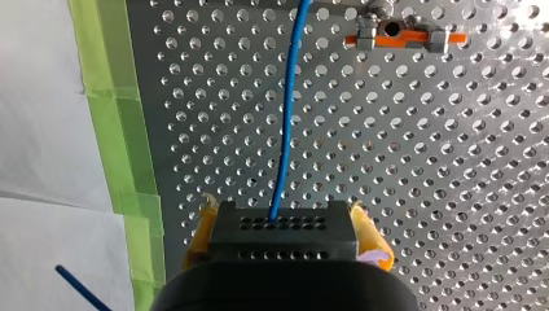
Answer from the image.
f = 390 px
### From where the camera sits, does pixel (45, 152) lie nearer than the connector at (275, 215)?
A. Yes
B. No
B

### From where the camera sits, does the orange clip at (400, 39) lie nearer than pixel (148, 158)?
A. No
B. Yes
B

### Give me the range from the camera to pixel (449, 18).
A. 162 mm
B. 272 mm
B

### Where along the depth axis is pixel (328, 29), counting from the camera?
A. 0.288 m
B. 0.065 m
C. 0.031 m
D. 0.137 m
A

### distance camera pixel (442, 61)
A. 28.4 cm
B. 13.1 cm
A

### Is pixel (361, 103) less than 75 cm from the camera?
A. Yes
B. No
A

